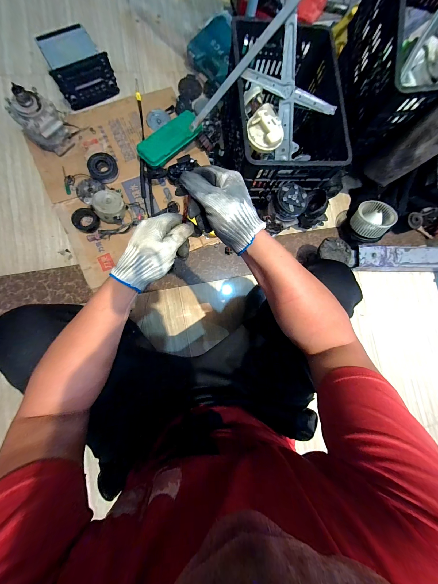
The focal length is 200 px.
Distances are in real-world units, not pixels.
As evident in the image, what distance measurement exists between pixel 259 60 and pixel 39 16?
1.103 meters

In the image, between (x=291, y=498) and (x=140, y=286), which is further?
(x=140, y=286)

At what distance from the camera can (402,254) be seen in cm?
80.6

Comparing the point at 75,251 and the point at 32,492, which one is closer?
the point at 32,492

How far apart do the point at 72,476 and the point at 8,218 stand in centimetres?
95.9

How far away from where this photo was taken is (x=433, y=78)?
0.566 meters

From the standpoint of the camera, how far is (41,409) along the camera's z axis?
0.248 m

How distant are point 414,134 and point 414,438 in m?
0.837

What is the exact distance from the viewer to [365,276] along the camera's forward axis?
91.4cm

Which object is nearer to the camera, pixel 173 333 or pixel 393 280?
pixel 173 333

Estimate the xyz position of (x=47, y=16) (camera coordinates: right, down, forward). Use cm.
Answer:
(-75.3, -121.3, 88.3)

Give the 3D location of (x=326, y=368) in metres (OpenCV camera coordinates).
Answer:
(0.149, 0.106, 0.277)

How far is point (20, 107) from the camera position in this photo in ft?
2.189

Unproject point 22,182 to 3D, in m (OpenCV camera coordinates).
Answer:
(-0.765, -0.426, 0.782)

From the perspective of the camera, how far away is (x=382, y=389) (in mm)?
234

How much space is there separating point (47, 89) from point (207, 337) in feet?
4.038

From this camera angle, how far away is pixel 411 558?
134mm

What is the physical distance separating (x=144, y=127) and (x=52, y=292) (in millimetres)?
761

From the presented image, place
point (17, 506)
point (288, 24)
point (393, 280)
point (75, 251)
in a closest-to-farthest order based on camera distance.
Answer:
1. point (17, 506)
2. point (288, 24)
3. point (75, 251)
4. point (393, 280)

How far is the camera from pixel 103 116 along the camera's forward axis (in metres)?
0.838

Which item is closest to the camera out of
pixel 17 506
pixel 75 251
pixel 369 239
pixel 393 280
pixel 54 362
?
pixel 17 506

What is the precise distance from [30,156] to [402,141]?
4.426 feet

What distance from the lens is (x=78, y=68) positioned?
0.737m
